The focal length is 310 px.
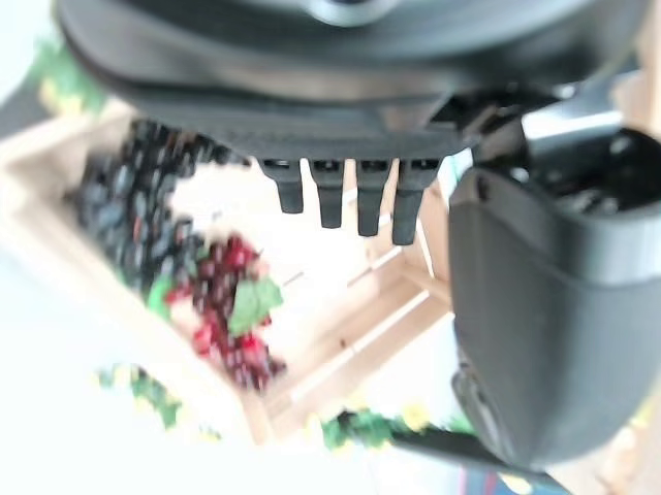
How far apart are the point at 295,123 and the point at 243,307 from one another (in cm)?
31.3

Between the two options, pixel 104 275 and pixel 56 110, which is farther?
pixel 104 275

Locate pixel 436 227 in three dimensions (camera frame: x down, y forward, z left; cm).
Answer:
(-4.5, 47.0, -13.4)

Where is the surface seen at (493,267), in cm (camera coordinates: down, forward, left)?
(0.2, 7.3, -3.4)

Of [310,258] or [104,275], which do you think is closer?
[104,275]

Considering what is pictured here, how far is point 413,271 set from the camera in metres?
0.544

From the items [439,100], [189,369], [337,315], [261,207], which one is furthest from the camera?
[337,315]

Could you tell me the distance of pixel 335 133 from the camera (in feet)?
0.228

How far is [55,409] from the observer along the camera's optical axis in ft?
1.666

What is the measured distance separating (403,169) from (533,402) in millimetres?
80

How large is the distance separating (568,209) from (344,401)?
41.5cm

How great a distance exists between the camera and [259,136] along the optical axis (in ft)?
0.234

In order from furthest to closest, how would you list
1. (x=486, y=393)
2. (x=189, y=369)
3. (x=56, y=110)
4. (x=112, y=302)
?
(x=189, y=369) > (x=112, y=302) > (x=56, y=110) > (x=486, y=393)

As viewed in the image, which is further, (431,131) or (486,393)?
(486,393)

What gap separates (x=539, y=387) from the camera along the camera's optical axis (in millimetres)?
74

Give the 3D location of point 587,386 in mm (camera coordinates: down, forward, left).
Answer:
(28, 68, -52)

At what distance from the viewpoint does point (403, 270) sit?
0.550 meters

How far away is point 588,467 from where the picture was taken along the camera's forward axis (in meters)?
0.275

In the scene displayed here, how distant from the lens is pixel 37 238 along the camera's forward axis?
0.229 m

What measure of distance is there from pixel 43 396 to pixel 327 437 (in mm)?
462

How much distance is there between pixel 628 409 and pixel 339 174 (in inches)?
4.24

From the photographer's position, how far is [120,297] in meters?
0.295

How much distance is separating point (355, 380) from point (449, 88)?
430 mm
